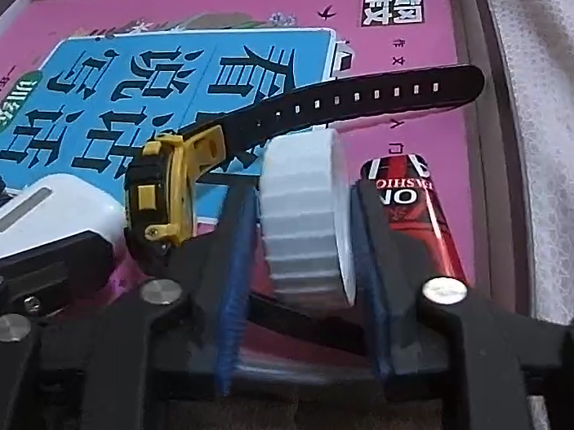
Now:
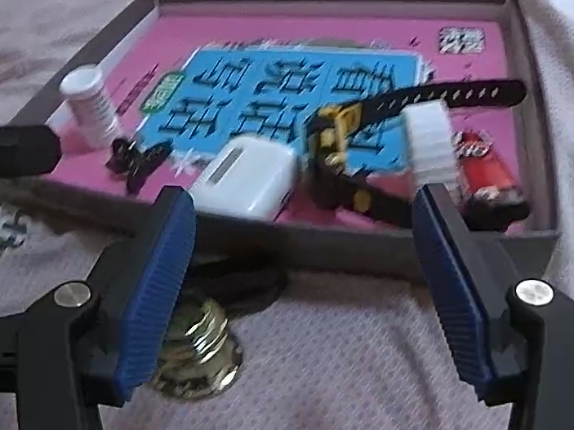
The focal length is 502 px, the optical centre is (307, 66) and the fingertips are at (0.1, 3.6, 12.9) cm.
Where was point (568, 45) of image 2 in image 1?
[542, 7]
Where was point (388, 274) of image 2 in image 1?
[262, 396]
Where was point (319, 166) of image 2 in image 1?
[138, 238]
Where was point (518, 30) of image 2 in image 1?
out of view
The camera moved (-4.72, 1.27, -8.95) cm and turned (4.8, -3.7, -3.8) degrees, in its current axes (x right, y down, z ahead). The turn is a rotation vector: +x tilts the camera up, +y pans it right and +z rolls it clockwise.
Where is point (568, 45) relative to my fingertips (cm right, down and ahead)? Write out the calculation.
Same point in image 1: (542, 7)
Lens distortion: large, but it mostly cancels out here
Corrected for the turn = (542, 7) rotated by (-4.8, 3.7, 3.8) degrees = (584, 65)
Shift in y = 65 - 45 = 20 px
Pixels from centre = 65 - 66 = -1 px
Depth = (focal length * move down - pixels from centre * move ahead) / shift = (502 * 1.27 - (-1) * (-8.95)) / 20 = (637.54 - 8.95) / 20 = 628.59 / 20 = 31.4 cm
Right of the camera ~ 18.1 cm
Down from the camera ~ -1.5 cm
Offset = (right, down, depth) - fingertips = (18.1, -1.5, 31.4) - (0.1, 3.6, 12.9) = (18.0, -5.1, 18.5) cm
If I closed now, would that point be between the fingertips? no
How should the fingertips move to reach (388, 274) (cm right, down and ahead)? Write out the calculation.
Same point in image 1: (262, 396)
Lens distortion: too large to triangulate
Depth ~ 20.2 cm
Right of the camera ~ 3.5 cm
Down from the camera ~ 9.0 cm
Offset = (right, down, depth) - fingertips = (3.5, 9.0, 20.2) - (0.1, 3.6, 12.9) = (3.4, 5.4, 7.3) cm
If I closed now, would that point be between the fingertips? no
